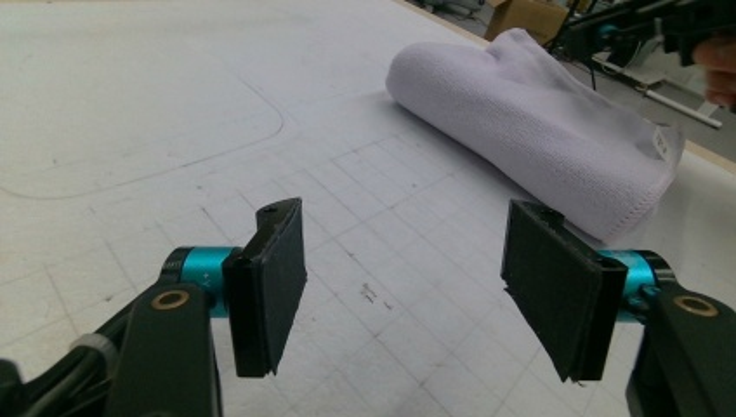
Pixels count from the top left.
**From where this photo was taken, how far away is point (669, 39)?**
Roughly 263 millimetres.

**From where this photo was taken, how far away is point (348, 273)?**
Roughly 164 millimetres.

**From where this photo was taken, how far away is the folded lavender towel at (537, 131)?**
Roughly 226 millimetres.

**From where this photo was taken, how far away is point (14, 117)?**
Roughly 189 millimetres.

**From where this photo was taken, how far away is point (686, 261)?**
Roughly 230 millimetres.

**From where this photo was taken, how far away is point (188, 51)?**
Roughly 282 millimetres.

